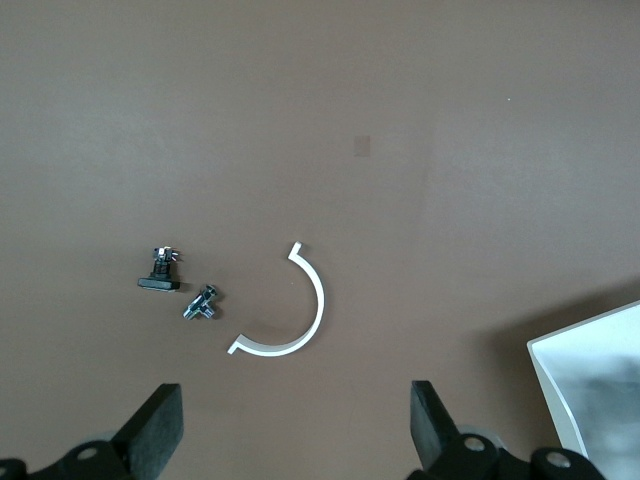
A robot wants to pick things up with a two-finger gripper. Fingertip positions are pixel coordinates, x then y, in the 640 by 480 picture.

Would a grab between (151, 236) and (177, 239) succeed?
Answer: No

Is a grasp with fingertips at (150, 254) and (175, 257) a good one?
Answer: Yes

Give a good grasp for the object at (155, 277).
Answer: [[152, 245], [178, 293]]

